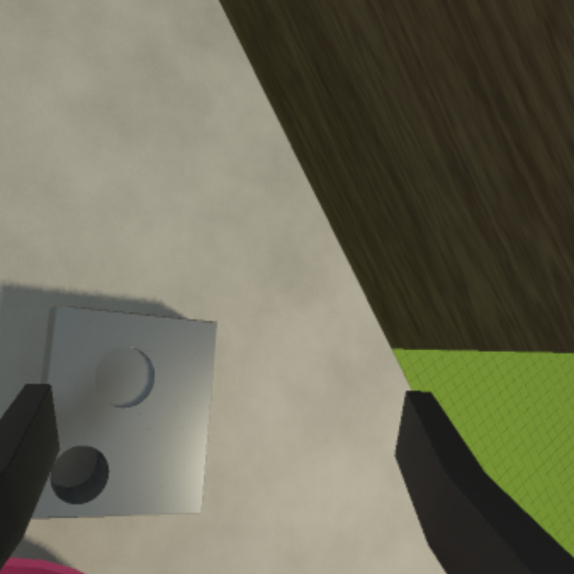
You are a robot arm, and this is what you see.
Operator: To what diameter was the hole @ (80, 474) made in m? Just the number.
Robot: 0.024
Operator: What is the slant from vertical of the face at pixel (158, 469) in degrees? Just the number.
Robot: 90
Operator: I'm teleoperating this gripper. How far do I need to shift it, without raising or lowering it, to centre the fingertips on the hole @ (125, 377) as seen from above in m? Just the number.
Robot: 0.006
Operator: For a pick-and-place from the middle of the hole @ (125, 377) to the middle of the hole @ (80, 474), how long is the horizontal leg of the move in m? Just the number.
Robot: 0.043
